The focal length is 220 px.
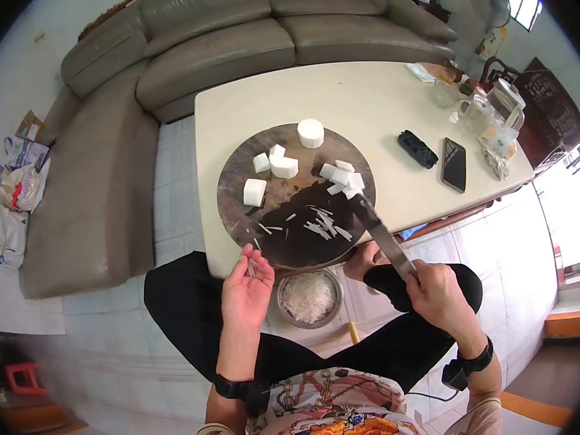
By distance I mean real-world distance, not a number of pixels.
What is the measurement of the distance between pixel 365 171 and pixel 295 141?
0.519ft

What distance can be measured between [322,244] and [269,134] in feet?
0.88

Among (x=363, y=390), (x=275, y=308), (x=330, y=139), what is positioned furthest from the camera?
(x=275, y=308)

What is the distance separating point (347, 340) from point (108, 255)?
36.93 inches

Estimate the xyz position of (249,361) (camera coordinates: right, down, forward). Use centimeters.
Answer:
(-6.1, 21.8, 28.2)

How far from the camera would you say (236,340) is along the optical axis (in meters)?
0.27

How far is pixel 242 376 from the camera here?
10.63 inches

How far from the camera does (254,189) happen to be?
402 millimetres

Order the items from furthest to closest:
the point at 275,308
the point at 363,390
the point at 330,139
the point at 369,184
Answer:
the point at 275,308 → the point at 330,139 → the point at 369,184 → the point at 363,390

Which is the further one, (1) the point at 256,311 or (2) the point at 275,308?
(2) the point at 275,308

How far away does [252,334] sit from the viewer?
0.29m

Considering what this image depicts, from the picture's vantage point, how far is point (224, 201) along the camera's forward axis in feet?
1.38

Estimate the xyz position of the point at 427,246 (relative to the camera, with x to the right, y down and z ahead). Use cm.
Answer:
(63.1, 12.7, 88.2)

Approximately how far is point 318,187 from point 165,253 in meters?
0.81

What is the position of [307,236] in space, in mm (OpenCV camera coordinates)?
(30, 33, 388)

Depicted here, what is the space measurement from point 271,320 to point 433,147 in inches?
31.79

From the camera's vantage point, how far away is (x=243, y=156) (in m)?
0.45

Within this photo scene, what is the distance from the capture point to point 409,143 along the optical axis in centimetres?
46.8

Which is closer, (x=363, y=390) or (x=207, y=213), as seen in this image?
(x=363, y=390)

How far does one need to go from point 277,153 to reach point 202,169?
19.8 centimetres

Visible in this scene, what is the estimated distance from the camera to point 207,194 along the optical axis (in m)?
0.48

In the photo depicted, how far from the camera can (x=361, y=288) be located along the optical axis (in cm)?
84.7
